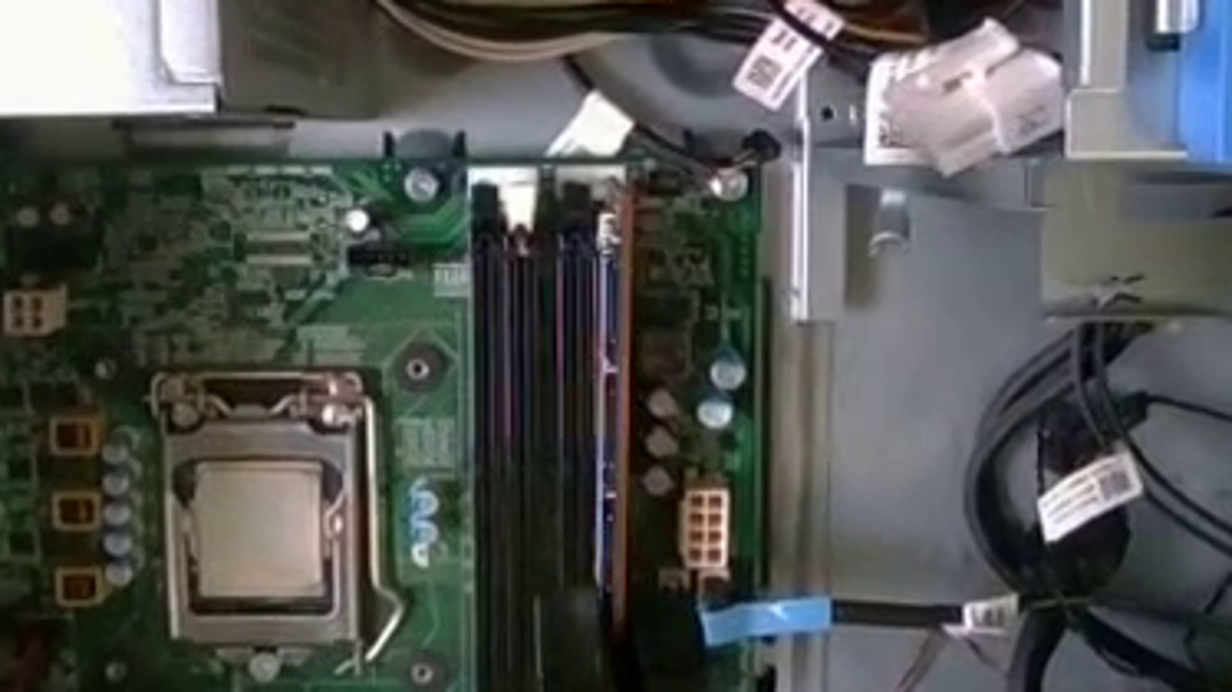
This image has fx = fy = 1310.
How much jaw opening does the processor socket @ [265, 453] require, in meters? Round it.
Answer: about 0.05 m
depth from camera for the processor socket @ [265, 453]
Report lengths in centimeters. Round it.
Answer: about 31 cm
